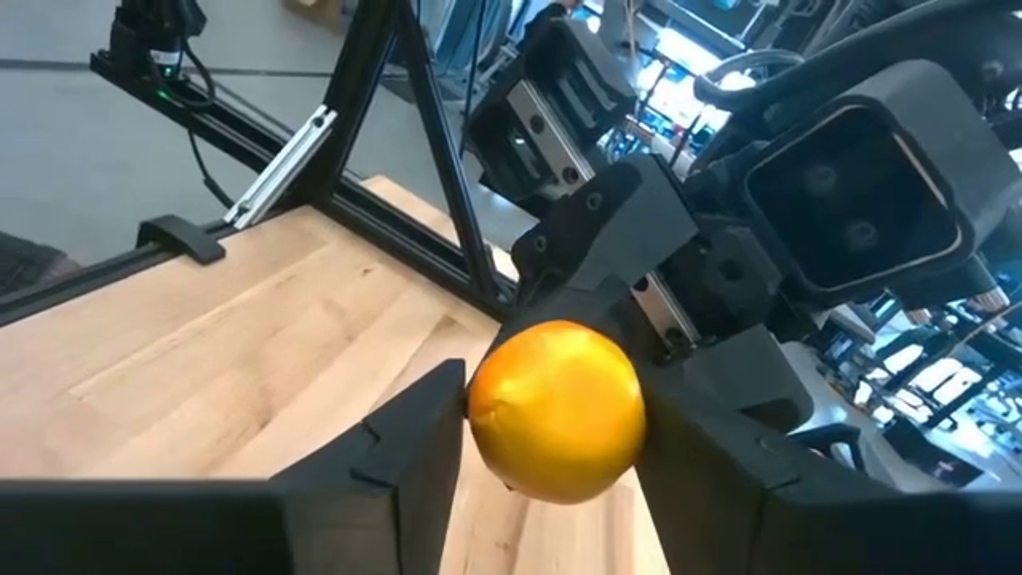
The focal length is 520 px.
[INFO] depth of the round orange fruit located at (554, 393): 9.1 cm
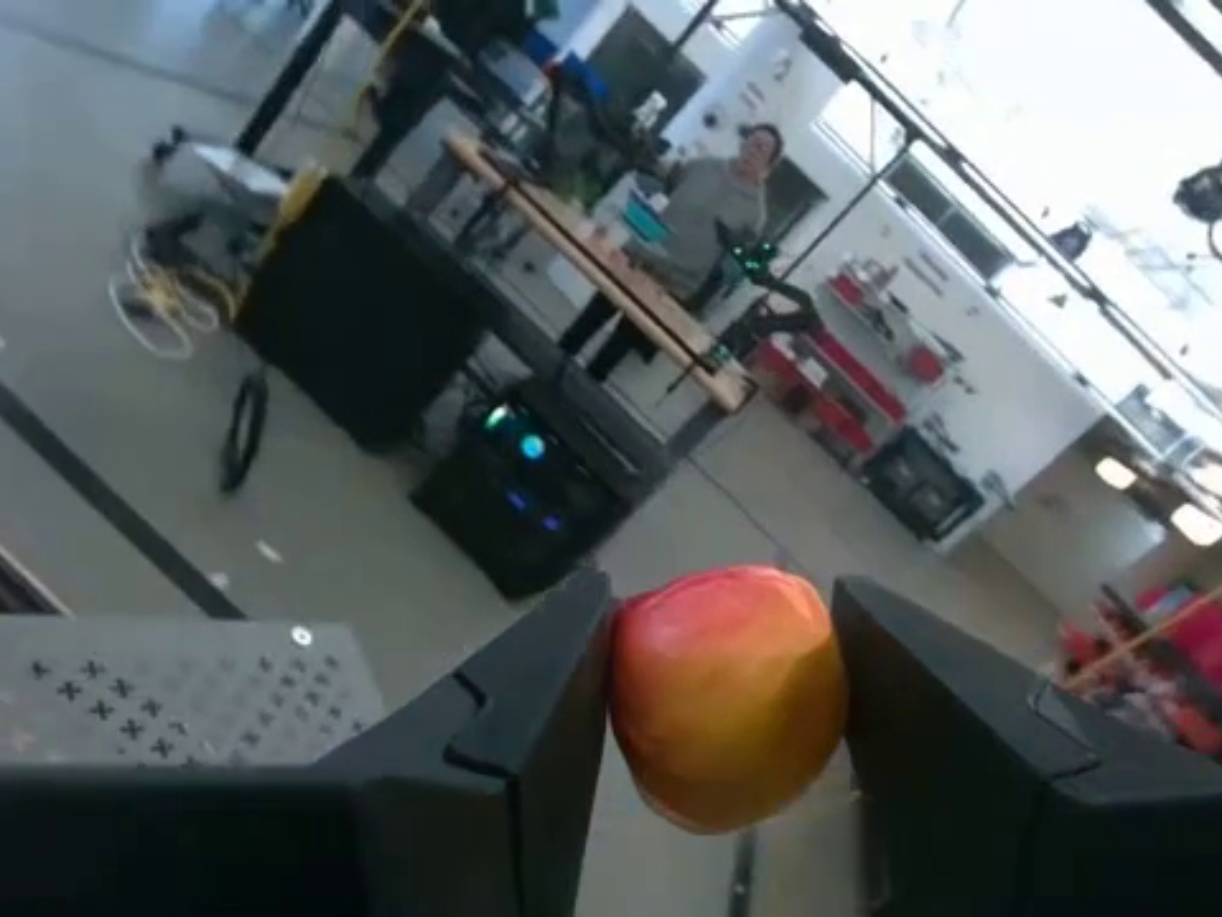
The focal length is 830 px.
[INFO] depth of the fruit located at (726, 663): 9.1 cm
